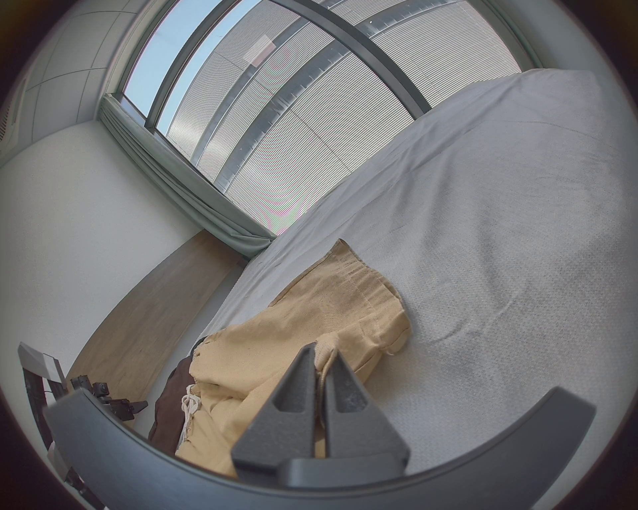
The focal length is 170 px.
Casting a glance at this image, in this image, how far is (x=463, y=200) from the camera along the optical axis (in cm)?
14.4

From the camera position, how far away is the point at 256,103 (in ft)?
2.732

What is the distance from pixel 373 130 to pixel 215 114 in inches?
42.11

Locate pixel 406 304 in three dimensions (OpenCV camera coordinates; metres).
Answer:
(0.071, 0.039, 0.126)

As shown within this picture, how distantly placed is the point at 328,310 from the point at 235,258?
129.7 centimetres

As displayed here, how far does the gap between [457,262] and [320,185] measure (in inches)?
42.64

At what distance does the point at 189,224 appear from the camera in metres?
1.161

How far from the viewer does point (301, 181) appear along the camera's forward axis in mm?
1081

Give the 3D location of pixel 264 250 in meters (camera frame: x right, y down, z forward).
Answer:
(-0.384, -0.039, 1.212)

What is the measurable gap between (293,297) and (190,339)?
0.921 metres

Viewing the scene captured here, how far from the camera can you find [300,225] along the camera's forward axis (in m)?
0.813

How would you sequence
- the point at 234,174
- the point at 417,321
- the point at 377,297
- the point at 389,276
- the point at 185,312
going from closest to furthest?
the point at 417,321 → the point at 377,297 → the point at 389,276 → the point at 185,312 → the point at 234,174

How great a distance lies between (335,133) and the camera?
901 mm

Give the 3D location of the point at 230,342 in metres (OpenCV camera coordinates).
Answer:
(-0.169, 0.169, 0.290)

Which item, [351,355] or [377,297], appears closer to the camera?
[351,355]

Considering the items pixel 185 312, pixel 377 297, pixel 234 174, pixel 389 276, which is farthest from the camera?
pixel 234 174

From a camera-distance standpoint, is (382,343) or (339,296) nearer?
(382,343)

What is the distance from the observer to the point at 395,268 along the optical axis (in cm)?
16.4

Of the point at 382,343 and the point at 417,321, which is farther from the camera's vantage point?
the point at 417,321

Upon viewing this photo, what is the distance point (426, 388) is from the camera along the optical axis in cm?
7.3

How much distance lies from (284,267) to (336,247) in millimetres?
238

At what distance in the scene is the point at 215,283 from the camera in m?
1.068

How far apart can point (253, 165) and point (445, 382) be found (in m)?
1.294
